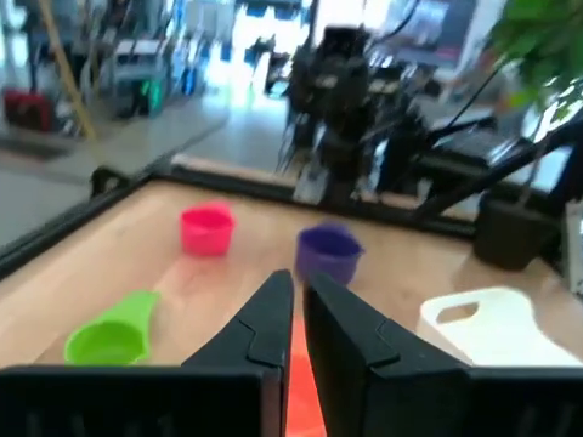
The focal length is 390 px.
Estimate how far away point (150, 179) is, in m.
0.751
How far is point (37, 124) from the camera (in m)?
3.446
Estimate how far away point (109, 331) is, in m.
0.354
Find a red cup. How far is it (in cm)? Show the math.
Location: (205, 219)
Edges: (181, 228), (233, 228)
Span in the image = 233 - 181 = 52 px
Actual span: about 6.9 cm
Distance from the camera = focal length * actual span / span in the image = 390 * 6.9 / 52 = 51.8 cm
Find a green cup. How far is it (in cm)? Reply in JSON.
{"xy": [108, 341], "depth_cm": 35.4}
